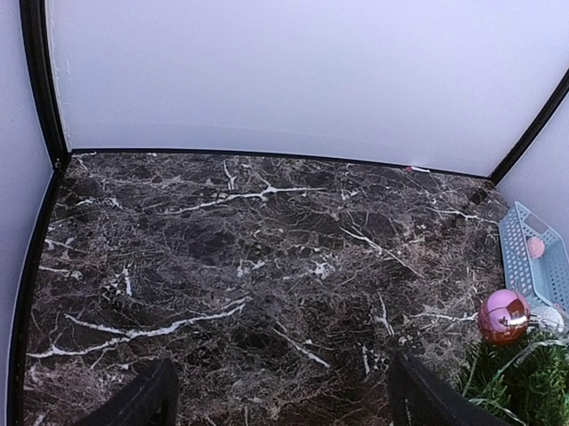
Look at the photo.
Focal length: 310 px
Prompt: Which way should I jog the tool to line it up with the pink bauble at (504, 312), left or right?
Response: Confirmed: right.

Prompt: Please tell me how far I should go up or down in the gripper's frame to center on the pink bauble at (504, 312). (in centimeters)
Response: You'd move 5.7 centimetres down.

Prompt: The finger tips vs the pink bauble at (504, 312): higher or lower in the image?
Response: The finger tips are lower in the image.

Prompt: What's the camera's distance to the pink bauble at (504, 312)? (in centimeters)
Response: Looks like 18.2 centimetres.

